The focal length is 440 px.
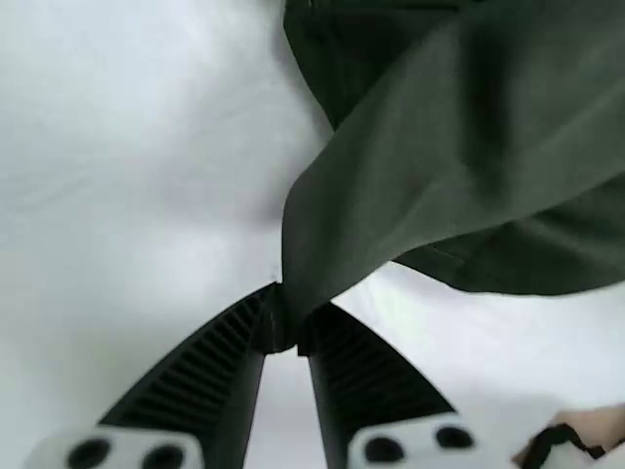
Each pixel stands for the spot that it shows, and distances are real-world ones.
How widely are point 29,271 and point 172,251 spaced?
0.062 m

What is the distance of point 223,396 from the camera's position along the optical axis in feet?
0.293

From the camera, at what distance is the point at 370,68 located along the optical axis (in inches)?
5.54

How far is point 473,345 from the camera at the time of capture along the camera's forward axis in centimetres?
20.6

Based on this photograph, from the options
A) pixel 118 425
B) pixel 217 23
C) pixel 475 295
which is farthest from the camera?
pixel 475 295

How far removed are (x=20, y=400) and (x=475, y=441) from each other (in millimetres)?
228

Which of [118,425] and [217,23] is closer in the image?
[118,425]

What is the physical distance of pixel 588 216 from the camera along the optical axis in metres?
0.165

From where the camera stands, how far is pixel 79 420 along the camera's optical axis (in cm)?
22.3

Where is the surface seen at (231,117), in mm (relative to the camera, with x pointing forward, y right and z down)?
(163, -30, -43)

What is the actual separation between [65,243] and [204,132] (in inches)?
3.02

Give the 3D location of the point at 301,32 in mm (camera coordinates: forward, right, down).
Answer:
(147, -4, -67)

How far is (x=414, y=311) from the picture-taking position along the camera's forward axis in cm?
19.8

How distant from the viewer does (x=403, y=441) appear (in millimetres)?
74

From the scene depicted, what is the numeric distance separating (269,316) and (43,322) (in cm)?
13.5

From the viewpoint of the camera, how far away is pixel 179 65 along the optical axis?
15.6cm

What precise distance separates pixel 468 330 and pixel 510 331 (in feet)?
0.064

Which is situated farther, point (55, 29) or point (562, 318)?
point (562, 318)

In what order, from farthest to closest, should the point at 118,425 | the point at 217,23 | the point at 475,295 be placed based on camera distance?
1. the point at 475,295
2. the point at 217,23
3. the point at 118,425

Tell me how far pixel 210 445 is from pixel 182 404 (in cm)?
1.2

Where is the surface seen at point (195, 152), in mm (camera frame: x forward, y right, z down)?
(168, -44, -31)

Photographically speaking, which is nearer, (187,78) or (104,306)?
(187,78)

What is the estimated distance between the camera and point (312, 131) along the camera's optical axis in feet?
0.542
